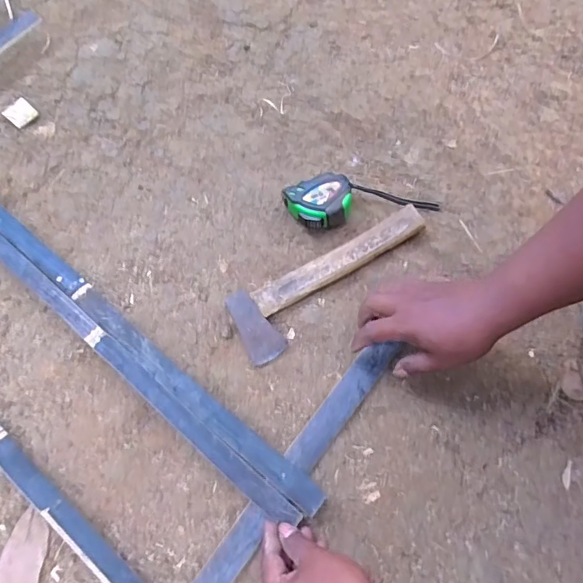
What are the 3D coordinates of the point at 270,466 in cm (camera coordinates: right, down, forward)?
(-2.2, 18.3, 51.0)

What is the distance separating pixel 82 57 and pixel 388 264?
1.812 ft

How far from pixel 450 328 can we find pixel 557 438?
21.0cm

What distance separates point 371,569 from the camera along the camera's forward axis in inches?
19.31

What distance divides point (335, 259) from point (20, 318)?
1.273 ft

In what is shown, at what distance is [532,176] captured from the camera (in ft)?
2.155

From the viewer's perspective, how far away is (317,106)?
2.328 feet

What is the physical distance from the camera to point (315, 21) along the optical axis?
0.778 meters

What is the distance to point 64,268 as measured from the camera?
1.943ft

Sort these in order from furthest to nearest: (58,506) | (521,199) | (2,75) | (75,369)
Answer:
1. (2,75)
2. (521,199)
3. (75,369)
4. (58,506)

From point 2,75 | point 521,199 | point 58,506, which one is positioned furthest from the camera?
point 2,75

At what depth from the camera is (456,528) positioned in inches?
19.86

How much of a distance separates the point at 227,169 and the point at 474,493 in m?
0.498

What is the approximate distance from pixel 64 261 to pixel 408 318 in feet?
1.382

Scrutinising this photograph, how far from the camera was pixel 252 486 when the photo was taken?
503 mm

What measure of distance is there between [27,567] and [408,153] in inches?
25.98

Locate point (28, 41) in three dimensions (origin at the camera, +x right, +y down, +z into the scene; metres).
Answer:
(-0.412, -0.391, 0.761)

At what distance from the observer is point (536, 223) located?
25.22 inches

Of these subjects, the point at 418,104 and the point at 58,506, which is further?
the point at 418,104

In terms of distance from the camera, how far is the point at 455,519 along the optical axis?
508mm

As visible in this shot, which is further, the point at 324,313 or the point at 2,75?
the point at 2,75

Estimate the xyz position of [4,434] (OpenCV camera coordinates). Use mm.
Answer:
(-309, 154, 523)

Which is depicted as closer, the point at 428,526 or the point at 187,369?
the point at 428,526
